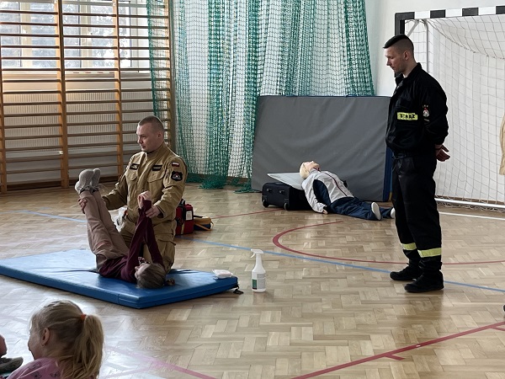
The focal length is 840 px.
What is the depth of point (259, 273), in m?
5.539
